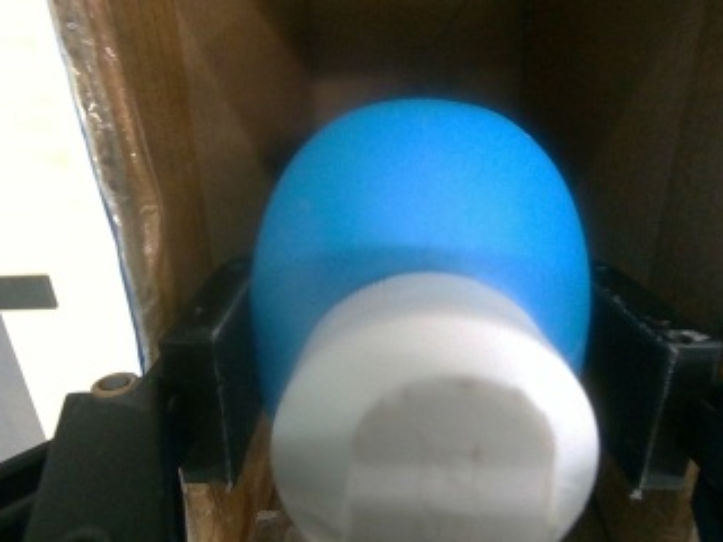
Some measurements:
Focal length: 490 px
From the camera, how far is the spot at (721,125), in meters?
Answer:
Approx. 0.078 m
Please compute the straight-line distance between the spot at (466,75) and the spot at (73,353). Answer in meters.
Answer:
Approx. 0.279 m
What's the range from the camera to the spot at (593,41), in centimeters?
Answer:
Approx. 13.2 cm
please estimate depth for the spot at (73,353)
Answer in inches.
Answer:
Approx. 12.0 in
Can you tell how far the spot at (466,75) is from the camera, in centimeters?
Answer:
Approx. 20.9 cm
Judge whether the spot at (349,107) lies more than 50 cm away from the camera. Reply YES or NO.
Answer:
NO
